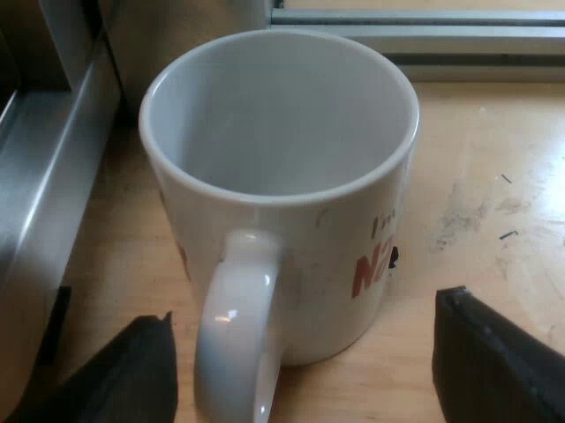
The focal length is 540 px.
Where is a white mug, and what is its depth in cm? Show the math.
Position in the image: (279, 132)
Endpoints: (261, 31), (327, 356)
Size in pixels = √((327 − 261)² + (356 − 31)²) = 332 px
Physical size ≈ 12.1 cm
Depth = focal length × physical size / size in pixels = 540 × 12.1 / 332 = 19.7 cm
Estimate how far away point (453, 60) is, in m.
0.312
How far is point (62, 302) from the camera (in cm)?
22.5
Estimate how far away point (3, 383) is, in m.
0.174
